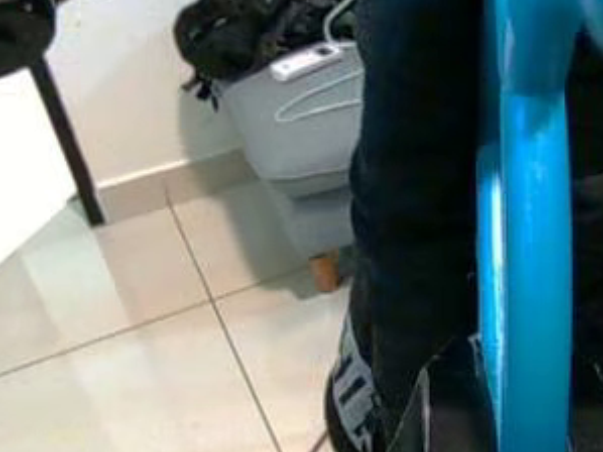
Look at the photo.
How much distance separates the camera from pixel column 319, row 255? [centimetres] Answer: That's 130.2 cm.
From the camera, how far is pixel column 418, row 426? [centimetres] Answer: Its depth is about 8.0 cm.
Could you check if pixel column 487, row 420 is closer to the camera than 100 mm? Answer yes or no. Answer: yes
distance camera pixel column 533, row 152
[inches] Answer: Estimated at 2.9 in.
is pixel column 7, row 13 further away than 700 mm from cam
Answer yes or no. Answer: no
